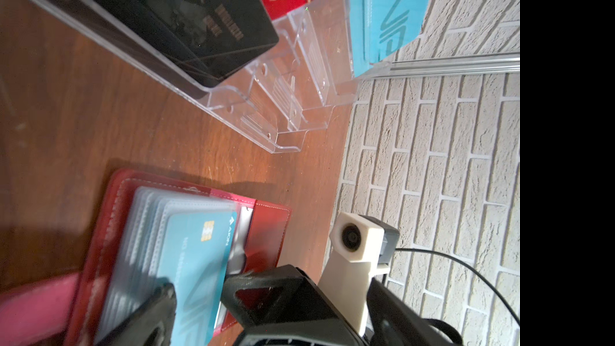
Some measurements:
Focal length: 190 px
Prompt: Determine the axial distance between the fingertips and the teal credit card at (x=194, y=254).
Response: 1.7 centimeters

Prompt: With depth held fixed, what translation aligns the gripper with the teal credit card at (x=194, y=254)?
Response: 4.1 centimeters to the left and 0.7 centimeters up

